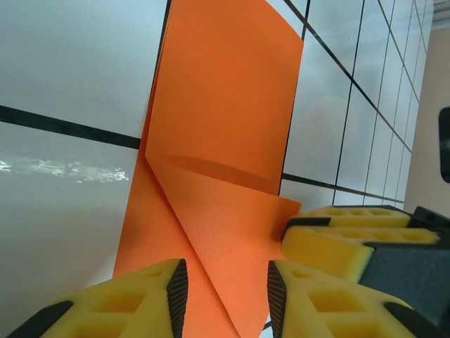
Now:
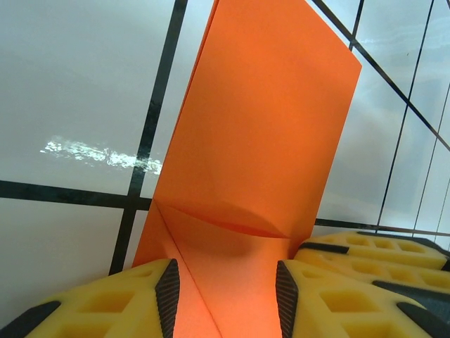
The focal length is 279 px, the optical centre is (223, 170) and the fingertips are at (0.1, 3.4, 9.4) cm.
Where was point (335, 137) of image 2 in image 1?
[289, 105]
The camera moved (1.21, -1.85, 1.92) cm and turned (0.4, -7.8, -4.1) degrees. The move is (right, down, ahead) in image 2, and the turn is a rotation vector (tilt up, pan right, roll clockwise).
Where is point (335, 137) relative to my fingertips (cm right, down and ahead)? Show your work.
Match in image 1: (289, 105)
Lens distortion: small
Corrected for the turn = (289, 105) rotated by (-0.4, 7.8, 4.1) degrees = (335, 111)
Parallax in y = 111 − 137 = -26 px
Pixels from centre = 111 − 170 = -59 px
Depth = (focal length × move down − pixels from centre × move ahead) ÷ parallax = (279 × (-1.85) − (-59) × 1.92) ÷ (-26) = (-516.15 − (-113.28)) ÷ (-26) = -402.87 ÷ (-26) = 15.5 cm
Right of the camera = (x − centre x) × depth ÷ focal length = (335 − 223) × 15.5 ÷ 279 = 6.2 cm
Down from the camera = (y − centre y) × depth ÷ focal length = (137 − 170) × 15.5 ÷ 279 = -1.8 cm
From the fingertips = (right, down, depth) − fingertips = (6.2, -1.8, 15.5) − (0.1, 3.4, 9.4) = (6.1, -5.2, 6.1) cm
Would closing now pinch that exact spot? no
